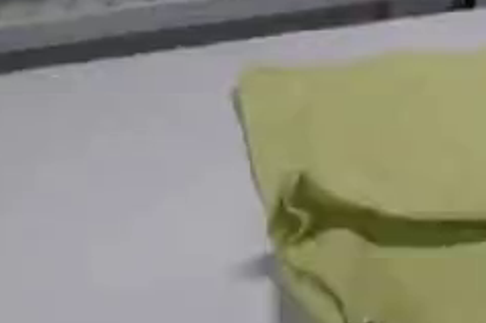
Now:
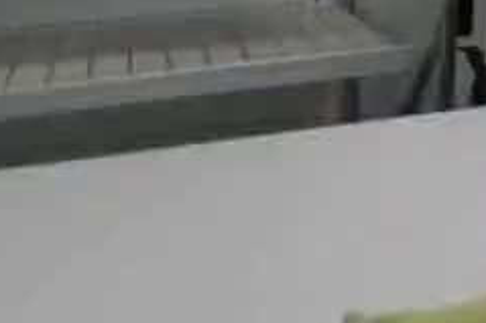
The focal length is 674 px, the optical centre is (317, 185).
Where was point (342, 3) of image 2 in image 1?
out of view
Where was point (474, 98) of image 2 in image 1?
out of view
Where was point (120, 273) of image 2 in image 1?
[82, 156]
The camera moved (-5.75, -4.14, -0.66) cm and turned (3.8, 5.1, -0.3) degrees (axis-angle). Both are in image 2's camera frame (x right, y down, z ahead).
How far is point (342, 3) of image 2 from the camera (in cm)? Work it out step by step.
Match in image 1: out of view, so can't triangulate
Depth: about 136.0 cm
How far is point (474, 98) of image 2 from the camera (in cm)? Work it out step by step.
Match in image 1: out of view, so can't triangulate
Depth: about 127.5 cm
